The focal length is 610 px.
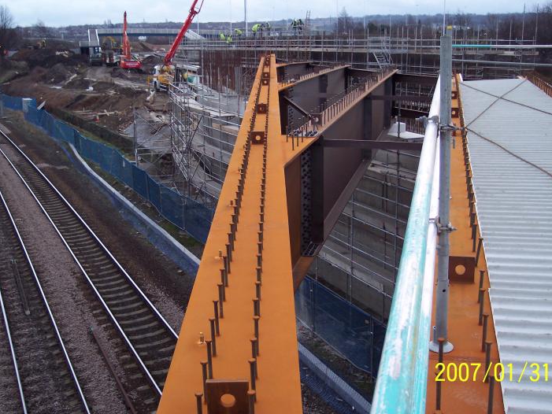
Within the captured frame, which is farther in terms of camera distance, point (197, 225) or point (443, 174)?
point (197, 225)

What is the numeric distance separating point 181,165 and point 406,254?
2382cm

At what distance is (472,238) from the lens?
6805mm

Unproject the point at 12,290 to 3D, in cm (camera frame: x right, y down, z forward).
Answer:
(-699, 223, 1639)

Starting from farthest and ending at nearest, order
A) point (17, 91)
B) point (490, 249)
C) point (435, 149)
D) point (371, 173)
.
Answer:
point (17, 91) > point (371, 173) > point (490, 249) > point (435, 149)

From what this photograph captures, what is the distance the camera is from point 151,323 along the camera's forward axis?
47.5ft

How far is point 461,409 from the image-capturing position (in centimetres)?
417

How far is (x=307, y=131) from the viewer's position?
1115cm

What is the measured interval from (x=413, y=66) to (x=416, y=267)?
29.1 m

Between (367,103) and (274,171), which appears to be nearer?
(274,171)

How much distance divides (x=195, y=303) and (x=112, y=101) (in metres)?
49.0

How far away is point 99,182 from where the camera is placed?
28079 millimetres

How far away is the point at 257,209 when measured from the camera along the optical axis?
7.49 meters

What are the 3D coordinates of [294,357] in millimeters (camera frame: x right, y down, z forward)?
(133, 1059, 4330)

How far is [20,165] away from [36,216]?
984 centimetres

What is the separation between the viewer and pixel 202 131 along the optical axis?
24341 millimetres

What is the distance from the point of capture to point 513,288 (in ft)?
20.3

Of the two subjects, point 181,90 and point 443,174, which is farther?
point 181,90

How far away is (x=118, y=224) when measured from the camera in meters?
22.4

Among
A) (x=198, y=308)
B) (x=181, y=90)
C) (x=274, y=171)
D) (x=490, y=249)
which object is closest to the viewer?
(x=198, y=308)

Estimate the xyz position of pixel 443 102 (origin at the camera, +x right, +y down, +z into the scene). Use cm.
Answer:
(109, -68, 399)

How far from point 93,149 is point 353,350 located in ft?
77.4

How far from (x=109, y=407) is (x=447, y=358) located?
816 cm
